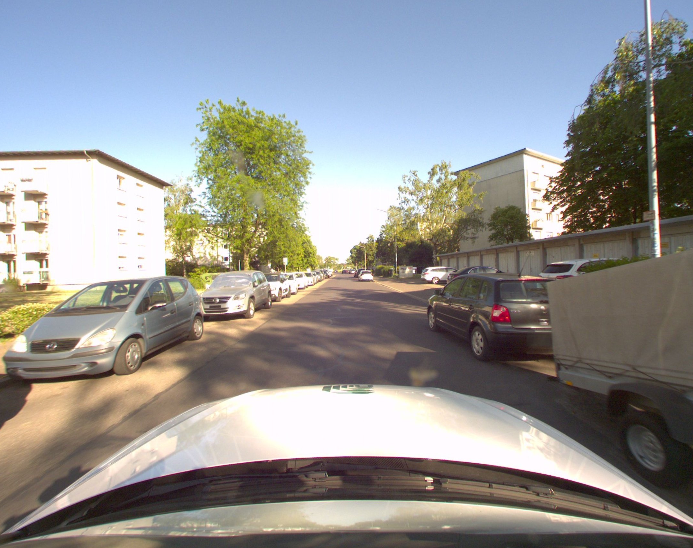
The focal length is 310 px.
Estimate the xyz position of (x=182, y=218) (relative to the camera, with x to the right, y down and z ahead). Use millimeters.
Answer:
(-20680, -6886, 38742)

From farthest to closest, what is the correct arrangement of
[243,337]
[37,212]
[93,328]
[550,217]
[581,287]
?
[550,217] > [37,212] > [243,337] > [93,328] > [581,287]

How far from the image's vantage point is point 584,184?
24760mm

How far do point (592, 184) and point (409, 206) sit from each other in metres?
19.6

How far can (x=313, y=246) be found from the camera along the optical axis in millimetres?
72268

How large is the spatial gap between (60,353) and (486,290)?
665 cm

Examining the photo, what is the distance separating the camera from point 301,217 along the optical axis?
4042 centimetres

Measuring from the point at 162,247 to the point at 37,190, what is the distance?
12969mm

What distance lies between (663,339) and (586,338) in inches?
30.4

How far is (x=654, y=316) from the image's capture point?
7.85ft

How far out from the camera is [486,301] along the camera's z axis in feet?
16.6

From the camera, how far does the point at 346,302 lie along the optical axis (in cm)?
1473

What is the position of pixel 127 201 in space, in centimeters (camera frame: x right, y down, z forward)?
(-2346, -764, 3293)

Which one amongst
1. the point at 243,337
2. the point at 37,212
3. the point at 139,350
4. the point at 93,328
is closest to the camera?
the point at 93,328

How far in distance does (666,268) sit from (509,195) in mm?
46604

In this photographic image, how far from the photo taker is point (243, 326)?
8.83 meters

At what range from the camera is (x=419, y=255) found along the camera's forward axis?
59325mm

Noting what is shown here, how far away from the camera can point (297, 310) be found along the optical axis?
39.4 feet

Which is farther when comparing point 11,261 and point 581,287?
point 11,261

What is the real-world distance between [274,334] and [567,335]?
5906 millimetres

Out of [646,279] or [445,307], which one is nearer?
[646,279]

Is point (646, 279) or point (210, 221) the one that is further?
point (210, 221)

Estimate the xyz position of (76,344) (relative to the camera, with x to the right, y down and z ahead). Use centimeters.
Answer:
(-402, 103, 462)
